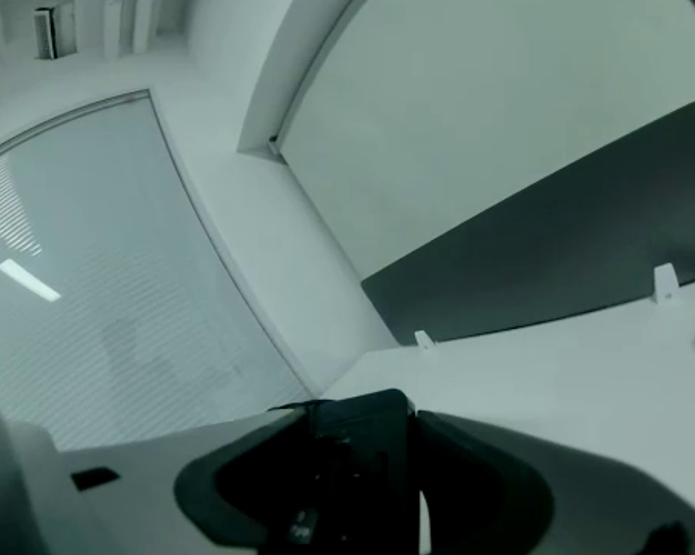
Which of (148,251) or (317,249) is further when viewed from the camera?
(317,249)

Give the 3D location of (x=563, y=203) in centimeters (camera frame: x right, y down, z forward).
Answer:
(31.8, -11.8, 26.2)

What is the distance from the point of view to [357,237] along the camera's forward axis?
34.18 inches

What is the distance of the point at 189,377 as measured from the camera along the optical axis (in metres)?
0.60

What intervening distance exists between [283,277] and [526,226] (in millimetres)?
750

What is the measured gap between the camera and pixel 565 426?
0.569 feet

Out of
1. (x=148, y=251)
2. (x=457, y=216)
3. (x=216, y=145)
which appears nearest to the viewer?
(x=457, y=216)

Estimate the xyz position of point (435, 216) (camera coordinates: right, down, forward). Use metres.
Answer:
(0.246, -0.176, 0.620)

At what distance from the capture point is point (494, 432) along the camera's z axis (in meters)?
0.06

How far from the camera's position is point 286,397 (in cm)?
72.4

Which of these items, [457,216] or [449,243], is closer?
[449,243]

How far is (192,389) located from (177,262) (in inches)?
16.37

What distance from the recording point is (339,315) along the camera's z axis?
0.90 metres

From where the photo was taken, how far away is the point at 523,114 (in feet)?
1.21

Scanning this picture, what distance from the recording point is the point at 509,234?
1.124 ft

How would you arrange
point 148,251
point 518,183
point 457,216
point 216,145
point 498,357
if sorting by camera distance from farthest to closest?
point 216,145 > point 148,251 > point 457,216 > point 518,183 > point 498,357

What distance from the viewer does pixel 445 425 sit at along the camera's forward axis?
3.06 inches

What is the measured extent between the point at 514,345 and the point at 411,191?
1.584ft

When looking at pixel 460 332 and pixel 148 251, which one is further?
pixel 148 251

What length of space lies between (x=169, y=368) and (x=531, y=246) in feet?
3.08

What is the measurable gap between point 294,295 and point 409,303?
0.44 metres

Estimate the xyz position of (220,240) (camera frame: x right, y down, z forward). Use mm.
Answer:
(-453, -137, 783)

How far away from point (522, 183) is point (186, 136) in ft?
3.99
